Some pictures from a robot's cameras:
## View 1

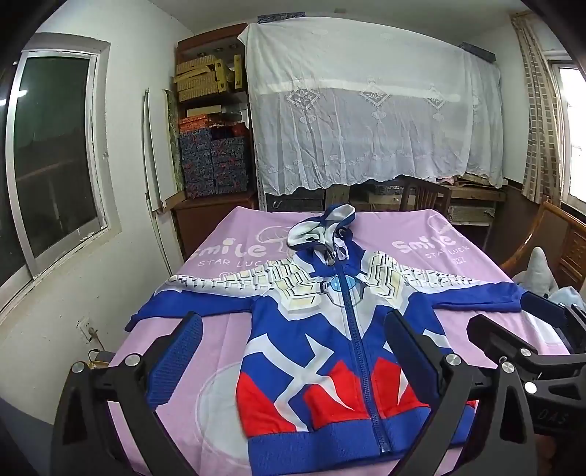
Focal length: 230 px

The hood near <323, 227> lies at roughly 66.4 centimeters from the camera.
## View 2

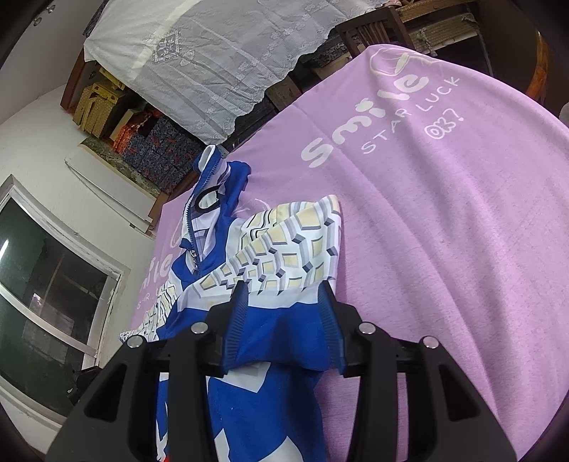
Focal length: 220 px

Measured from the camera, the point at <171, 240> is 52.1 centimeters away.
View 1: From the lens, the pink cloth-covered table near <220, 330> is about 35.8 centimeters away.
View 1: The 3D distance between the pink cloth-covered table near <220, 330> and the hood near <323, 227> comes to 42.6 centimeters.
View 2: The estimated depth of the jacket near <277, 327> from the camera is 15.6 centimeters.
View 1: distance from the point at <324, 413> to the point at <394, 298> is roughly 27.9 centimeters
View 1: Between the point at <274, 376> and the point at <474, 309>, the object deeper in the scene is the point at <474, 309>.
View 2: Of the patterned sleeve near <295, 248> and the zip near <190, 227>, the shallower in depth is the patterned sleeve.
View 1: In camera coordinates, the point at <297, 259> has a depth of 52.2 centimeters.
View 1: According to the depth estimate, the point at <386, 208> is 140.3 centimeters from the camera.
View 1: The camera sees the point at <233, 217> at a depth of 77.2 centimeters.
